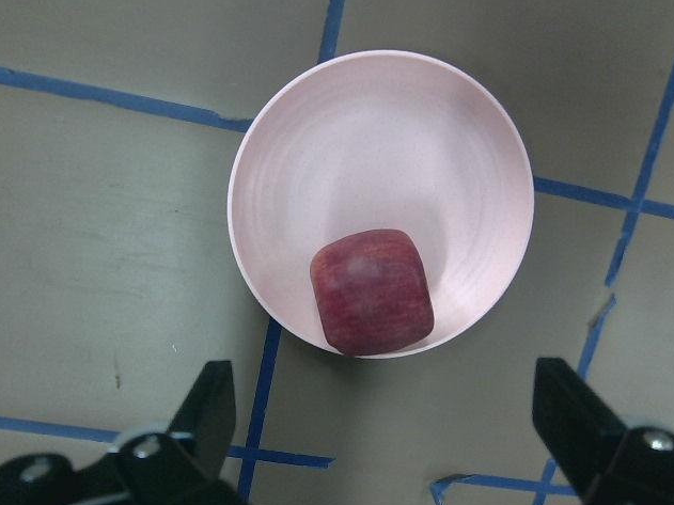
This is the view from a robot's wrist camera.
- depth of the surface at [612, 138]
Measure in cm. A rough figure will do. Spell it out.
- thirty-five centimetres
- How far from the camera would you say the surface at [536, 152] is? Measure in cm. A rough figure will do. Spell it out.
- thirty-five centimetres
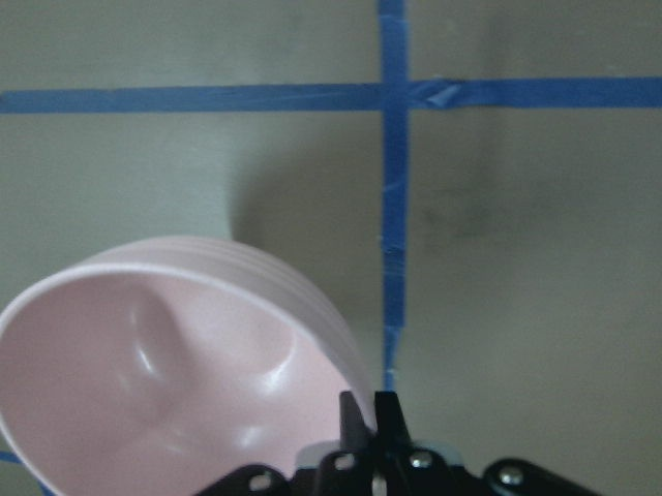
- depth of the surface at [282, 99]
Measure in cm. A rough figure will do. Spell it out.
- nineteen centimetres
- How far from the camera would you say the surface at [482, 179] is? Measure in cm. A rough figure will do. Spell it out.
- eighteen centimetres
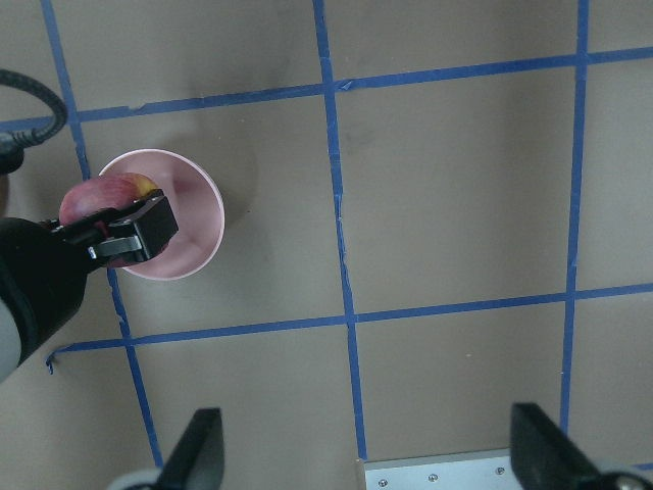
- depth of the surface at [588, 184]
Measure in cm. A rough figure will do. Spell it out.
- forty-seven centimetres
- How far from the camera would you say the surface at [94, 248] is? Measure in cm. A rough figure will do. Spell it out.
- twenty-nine centimetres
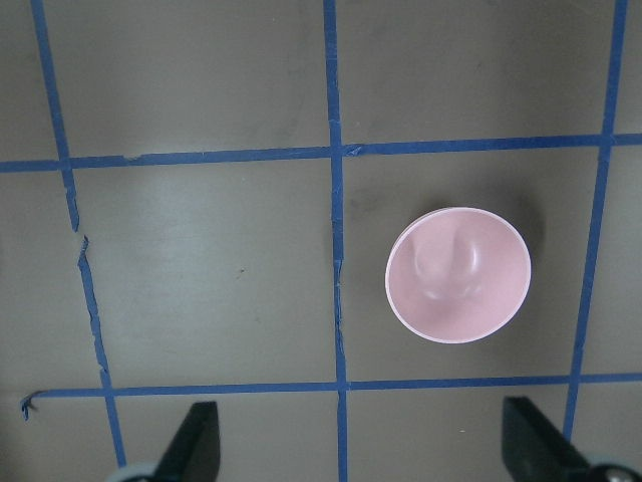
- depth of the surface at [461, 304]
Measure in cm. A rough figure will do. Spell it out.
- forty-three centimetres
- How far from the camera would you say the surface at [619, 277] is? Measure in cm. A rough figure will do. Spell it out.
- forty-four centimetres
